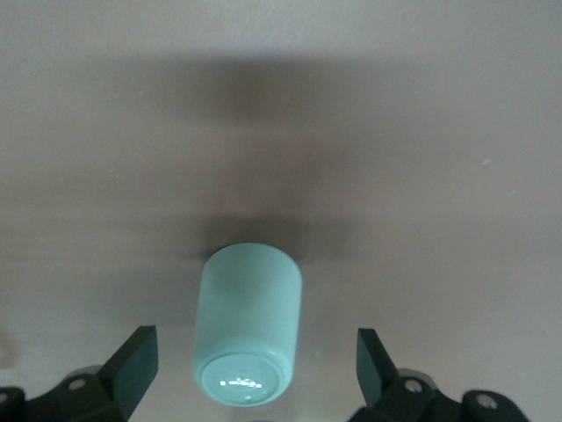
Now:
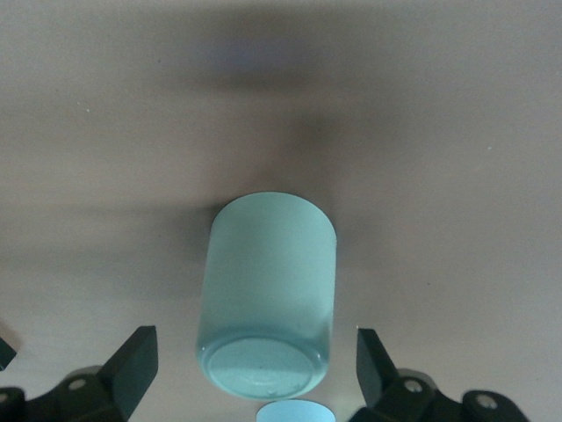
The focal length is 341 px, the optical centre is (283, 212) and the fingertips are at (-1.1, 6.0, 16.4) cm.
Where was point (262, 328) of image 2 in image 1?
[245, 347]
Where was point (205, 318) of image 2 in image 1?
[200, 337]
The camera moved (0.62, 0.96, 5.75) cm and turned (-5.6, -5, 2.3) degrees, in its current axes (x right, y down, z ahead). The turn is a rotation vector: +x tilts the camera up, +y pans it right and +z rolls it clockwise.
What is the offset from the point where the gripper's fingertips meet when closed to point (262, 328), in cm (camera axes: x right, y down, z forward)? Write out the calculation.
Same point in image 1: (245, 347)
Lens distortion: small
With the camera's turn undone = (245, 347) rotated by (5.6, 5, -2.3) degrees = (280, 310)
Shift in x = 280 - 262 = 18 px
Pixels from centre = 280 - 283 = -3 px
Depth = (focal length * move right - pixels from centre * move ahead) / shift = (341 * 0.62 - (-3) * 5.75) / 18 = (211.42 - (-17.25)) / 18 = 228.67 / 18 = 12.7 cm
Right of the camera = (x - centre x) * depth / focal length = (262 - 283) * 12.7 / 341 = -0.8 cm
Down from the camera = (y - centre y) * depth / focal length = (328 - 212) * 12.7 / 341 = 4.3 cm
From the fingertips = (right, down, depth) - fingertips = (-0.8, 4.3, 12.7) - (-1.1, 6.0, 16.4) = (0.3, -1.7, -3.7) cm
Is that point where the fingertips would close? no
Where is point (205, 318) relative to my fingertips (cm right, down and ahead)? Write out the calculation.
Same point in image 1: (200, 337)
Lens distortion: small
With the camera's turn undone = (200, 337) rotated by (5.6, 5, -2.3) degrees = (237, 301)
Shift in x = 237 - 205 = 32 px
Pixels from centre = 237 - 283 = -46 px
Depth = (focal length * move right - pixels from centre * move ahead) / shift = (341 * 0.62 - (-46) * 5.75) / 32 = (211.42 - (-264.5)) / 32 = 475.92 / 32 = 14.9 cm
Right of the camera = (x - centre x) * depth / focal length = (205 - 283) * 14.9 / 341 = -3.4 cm
Down from the camera = (y - centre y) * depth / focal length = (318 - 212) * 14.9 / 341 = 4.6 cm
From the fingertips = (right, down, depth) - fingertips = (-3.4, 4.6, 14.9) - (-1.1, 6.0, 16.4) = (-2.3, -1.4, -1.5) cm
Is that point where the fingertips would close? maybe
